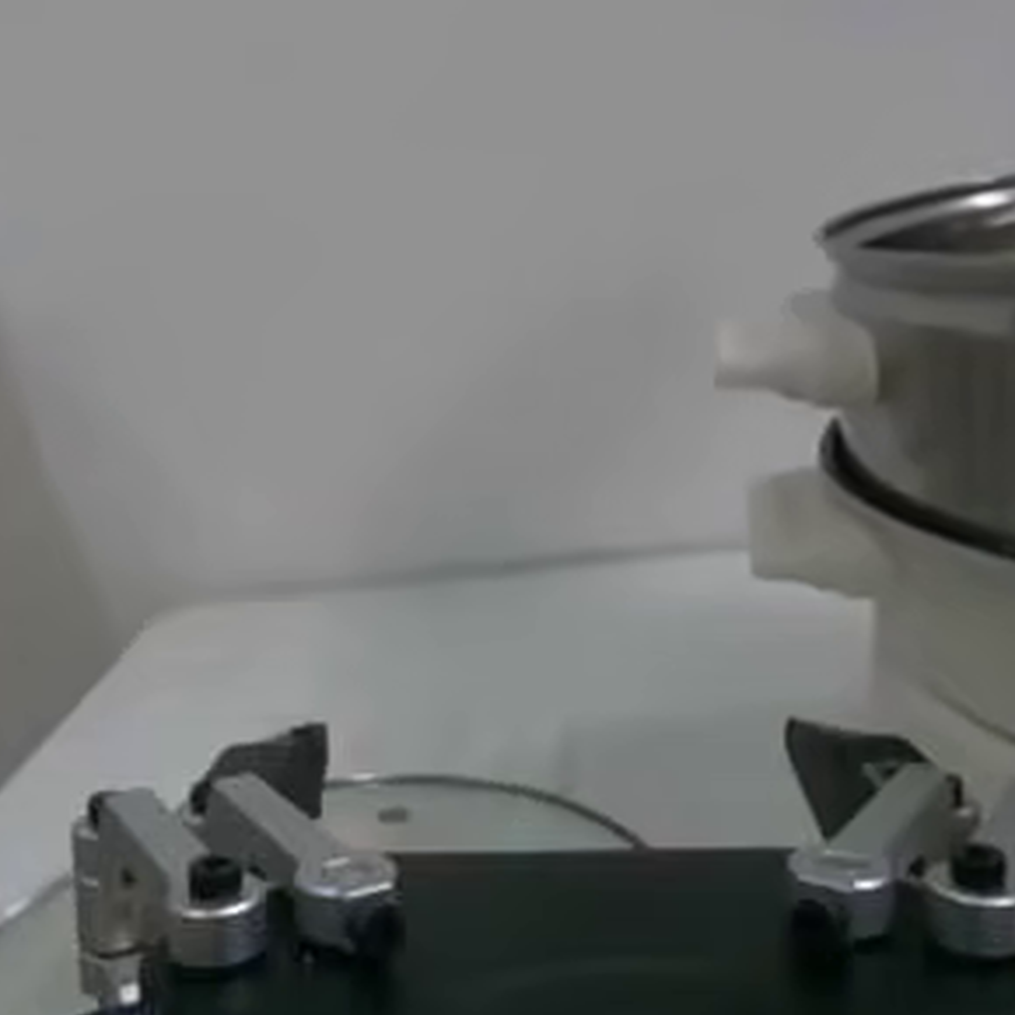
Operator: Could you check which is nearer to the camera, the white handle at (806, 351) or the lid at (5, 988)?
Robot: Should be the white handle.
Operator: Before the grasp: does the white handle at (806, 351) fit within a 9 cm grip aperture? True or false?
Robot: true
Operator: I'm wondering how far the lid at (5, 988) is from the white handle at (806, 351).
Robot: About 35 cm apart.
